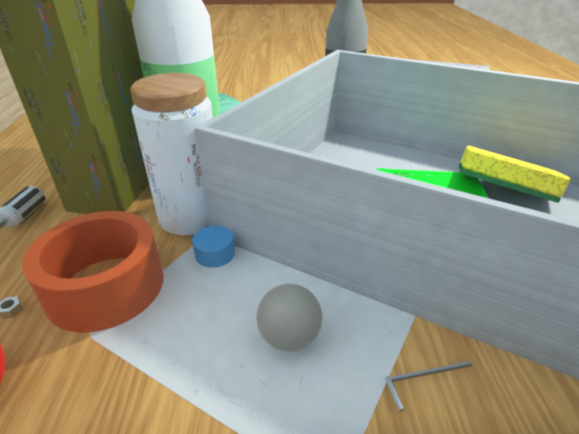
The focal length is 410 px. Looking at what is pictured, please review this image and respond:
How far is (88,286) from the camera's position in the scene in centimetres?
29.7

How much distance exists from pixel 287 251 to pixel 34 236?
0.267 metres

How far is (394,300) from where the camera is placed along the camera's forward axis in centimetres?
33.7

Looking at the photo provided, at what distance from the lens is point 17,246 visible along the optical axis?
409 mm

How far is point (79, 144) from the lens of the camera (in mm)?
399

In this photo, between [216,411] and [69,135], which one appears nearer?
[216,411]

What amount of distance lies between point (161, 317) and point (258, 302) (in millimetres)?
80

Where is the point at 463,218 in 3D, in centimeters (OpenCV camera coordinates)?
(11.5, 0.1, 26.8)

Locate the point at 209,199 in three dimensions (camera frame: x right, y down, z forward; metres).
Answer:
(-0.077, -0.017, 0.389)

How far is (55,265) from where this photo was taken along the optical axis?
1.148ft

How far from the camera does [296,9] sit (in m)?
1.508

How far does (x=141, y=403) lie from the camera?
27.5 cm

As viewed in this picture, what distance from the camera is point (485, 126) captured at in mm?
509

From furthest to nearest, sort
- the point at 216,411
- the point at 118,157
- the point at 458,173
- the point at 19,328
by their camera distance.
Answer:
the point at 458,173 > the point at 118,157 > the point at 19,328 > the point at 216,411

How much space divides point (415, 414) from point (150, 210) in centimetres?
33.8

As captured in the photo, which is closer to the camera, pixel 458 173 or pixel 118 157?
pixel 118 157

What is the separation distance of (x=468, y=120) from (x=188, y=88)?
35.8cm

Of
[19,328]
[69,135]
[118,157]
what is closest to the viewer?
[19,328]

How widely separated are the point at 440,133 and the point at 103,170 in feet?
1.369

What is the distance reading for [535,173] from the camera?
42.2cm

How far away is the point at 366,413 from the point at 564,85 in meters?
0.414

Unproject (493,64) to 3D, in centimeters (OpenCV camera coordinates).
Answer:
(46.2, -34.4, 91.7)
